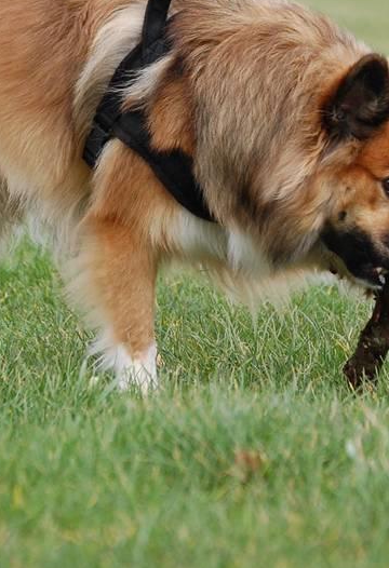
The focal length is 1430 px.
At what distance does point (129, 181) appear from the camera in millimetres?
4575

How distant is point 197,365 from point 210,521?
1.79 metres

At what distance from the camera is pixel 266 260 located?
465 centimetres

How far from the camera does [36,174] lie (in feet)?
16.5

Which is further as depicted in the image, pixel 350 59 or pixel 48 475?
pixel 350 59

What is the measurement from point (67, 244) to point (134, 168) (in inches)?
26.0

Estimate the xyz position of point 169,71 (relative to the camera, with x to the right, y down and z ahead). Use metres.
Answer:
(-0.08, -0.68, 4.55)

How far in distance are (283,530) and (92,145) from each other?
6.24 feet

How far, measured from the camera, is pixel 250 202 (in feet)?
14.8

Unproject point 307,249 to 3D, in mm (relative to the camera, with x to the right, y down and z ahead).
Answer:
(359, -108, 4569)

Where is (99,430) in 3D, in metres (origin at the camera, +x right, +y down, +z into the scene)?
(-0.25, 0.38, 3.80)

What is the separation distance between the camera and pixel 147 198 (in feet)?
15.0

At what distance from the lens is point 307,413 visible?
3921mm

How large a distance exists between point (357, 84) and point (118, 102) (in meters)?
0.88

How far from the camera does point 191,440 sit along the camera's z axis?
3.70m

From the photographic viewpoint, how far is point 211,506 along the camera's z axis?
132 inches

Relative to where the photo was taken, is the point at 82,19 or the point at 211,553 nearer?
the point at 211,553

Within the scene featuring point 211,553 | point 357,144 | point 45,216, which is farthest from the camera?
point 45,216

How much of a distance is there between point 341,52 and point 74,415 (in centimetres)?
140

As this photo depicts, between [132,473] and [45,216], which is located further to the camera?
[45,216]

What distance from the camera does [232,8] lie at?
469cm

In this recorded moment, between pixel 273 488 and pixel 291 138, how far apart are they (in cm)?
124

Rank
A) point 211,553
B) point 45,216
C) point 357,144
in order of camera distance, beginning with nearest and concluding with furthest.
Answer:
point 211,553, point 357,144, point 45,216
